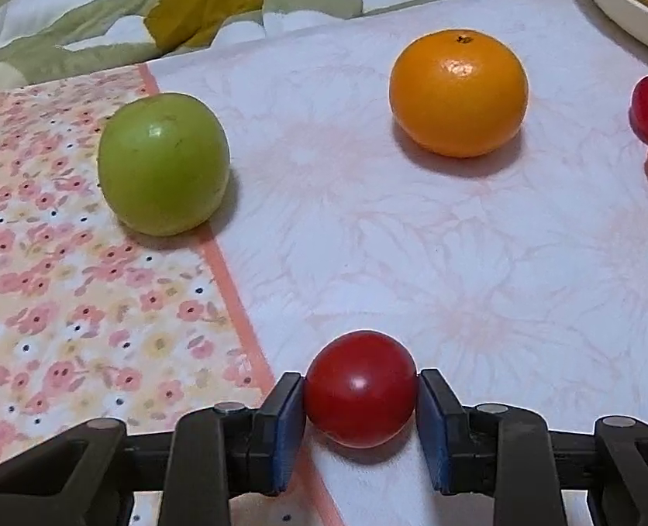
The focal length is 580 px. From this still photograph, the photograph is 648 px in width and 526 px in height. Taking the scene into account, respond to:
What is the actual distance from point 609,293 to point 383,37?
0.598 feet

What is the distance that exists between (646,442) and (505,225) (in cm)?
13.6

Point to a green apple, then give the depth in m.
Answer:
(163, 165), 0.193 m

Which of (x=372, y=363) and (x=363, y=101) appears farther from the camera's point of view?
(x=363, y=101)

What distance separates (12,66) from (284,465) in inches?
24.71

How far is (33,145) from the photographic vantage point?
0.255 meters

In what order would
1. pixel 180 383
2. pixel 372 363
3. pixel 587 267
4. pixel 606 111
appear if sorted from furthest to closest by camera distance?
pixel 606 111
pixel 587 267
pixel 180 383
pixel 372 363

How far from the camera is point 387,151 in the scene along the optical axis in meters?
0.241

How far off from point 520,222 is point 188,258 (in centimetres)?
12.7

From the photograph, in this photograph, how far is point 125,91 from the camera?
0.278m

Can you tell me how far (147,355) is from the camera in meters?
0.187

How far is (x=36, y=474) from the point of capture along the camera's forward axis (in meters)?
0.084

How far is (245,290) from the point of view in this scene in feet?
0.661

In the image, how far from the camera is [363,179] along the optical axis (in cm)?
23.2

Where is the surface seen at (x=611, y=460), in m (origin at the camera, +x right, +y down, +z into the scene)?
(0.047, 0.033, 0.084)

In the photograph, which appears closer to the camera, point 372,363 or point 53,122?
point 372,363

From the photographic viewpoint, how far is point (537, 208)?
0.220 meters

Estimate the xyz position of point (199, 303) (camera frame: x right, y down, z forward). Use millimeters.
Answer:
(-43, 14, 199)

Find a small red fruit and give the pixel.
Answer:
[360,373]
